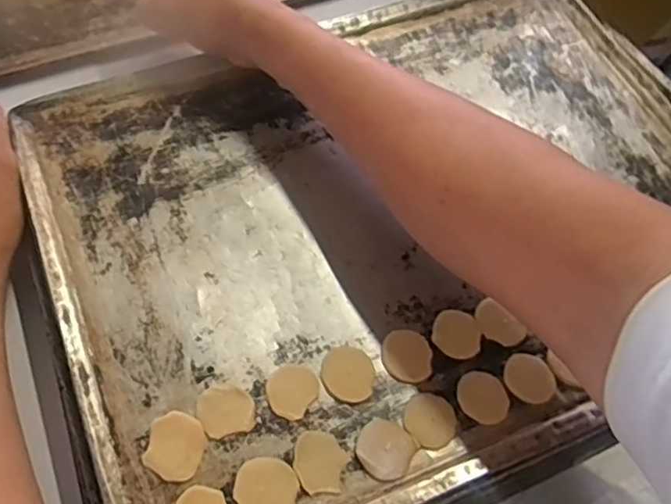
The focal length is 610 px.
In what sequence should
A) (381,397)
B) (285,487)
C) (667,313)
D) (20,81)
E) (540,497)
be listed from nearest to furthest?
(667,313) < (285,487) < (381,397) < (20,81) < (540,497)

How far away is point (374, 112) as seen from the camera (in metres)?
0.35

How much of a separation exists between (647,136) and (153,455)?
41.0cm

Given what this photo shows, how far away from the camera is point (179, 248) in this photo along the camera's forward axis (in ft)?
1.24

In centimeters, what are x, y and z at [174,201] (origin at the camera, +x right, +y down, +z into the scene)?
(-10.9, -3.4, 39.4)

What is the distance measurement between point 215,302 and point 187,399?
62 millimetres

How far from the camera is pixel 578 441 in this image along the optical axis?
0.35 meters

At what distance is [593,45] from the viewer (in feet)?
1.68

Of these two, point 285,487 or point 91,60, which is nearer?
point 285,487

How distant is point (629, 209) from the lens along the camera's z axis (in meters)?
0.29

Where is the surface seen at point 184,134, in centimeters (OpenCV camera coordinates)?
(-10.9, -8.3, 41.8)

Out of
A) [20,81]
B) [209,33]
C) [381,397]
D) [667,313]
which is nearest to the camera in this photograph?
[667,313]

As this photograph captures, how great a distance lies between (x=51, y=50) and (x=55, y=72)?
0.091 ft

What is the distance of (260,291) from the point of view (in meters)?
0.38

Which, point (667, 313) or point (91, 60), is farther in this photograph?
point (91, 60)

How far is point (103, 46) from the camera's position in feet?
1.59

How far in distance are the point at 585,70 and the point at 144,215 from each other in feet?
1.18

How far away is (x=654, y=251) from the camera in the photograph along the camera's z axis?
278 millimetres

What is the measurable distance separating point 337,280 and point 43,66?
12.11 inches

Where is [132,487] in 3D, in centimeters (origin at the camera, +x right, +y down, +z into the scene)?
(-10.7, 12.3, 30.9)

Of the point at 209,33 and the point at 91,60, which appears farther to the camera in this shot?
the point at 91,60

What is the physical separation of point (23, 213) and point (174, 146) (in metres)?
0.11

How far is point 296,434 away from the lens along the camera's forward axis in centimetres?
33.9
